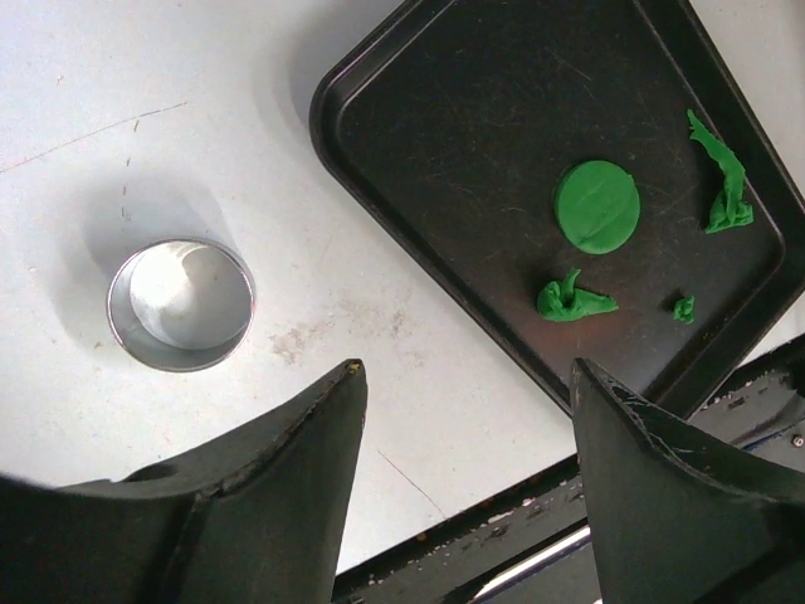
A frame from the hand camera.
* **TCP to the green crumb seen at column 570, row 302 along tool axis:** 15 cm
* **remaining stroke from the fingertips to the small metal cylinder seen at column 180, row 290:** 12 cm
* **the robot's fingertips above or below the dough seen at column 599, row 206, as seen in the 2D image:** Below
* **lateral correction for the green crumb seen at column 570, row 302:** Right
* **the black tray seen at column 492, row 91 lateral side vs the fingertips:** Right
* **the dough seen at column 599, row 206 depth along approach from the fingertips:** 21 cm
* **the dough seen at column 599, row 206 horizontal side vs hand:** Right
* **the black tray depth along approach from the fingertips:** 24 cm
